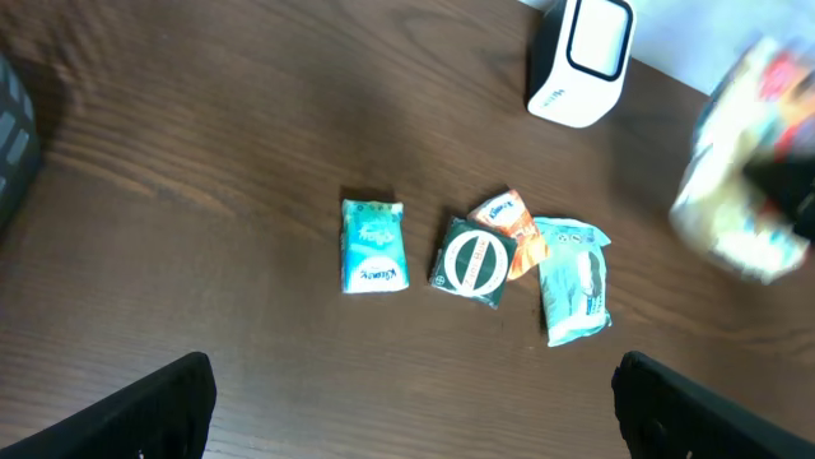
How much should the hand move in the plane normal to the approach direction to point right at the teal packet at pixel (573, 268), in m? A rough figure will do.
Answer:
To line the gripper up with the teal packet at pixel (573, 268) in its own frame, it should move 0.15 m right and 0.13 m down.
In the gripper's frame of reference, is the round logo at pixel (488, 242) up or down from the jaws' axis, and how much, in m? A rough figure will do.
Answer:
In the tool frame, the vertical correction needed to align with the round logo at pixel (488, 242) is 0.10 m down.
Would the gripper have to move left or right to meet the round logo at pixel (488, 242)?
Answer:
I'd say right.
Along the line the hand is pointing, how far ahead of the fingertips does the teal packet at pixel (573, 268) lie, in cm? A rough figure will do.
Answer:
The teal packet at pixel (573, 268) is 27 cm ahead.
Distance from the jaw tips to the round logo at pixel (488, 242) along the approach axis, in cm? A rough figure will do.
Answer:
Close to 25 cm.
